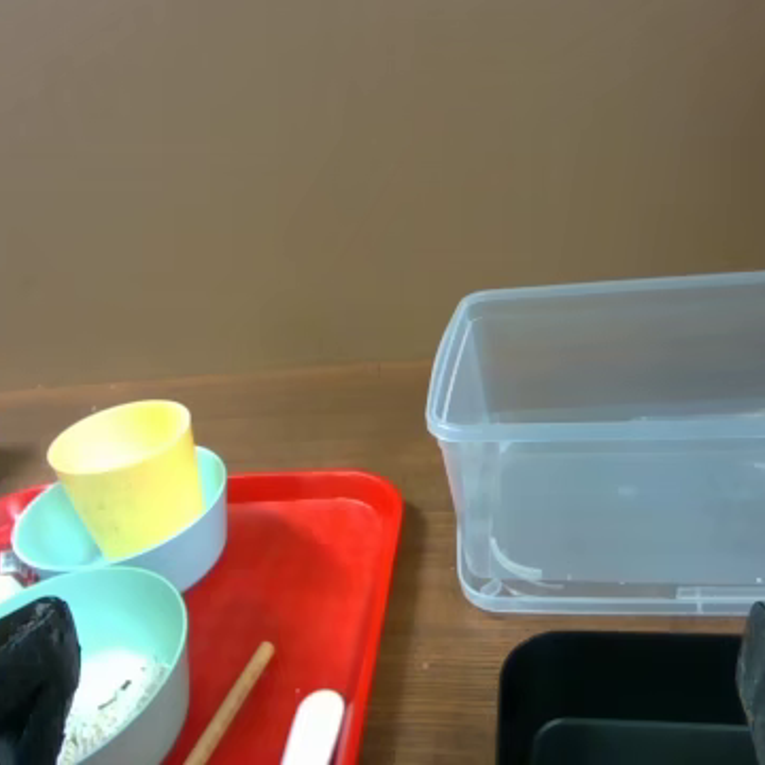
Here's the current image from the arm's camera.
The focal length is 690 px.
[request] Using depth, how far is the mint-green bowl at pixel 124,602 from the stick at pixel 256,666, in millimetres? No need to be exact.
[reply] around 72 mm
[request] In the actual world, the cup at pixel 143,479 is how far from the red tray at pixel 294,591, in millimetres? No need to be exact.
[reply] around 100 mm
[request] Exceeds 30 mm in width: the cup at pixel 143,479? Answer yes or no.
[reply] yes
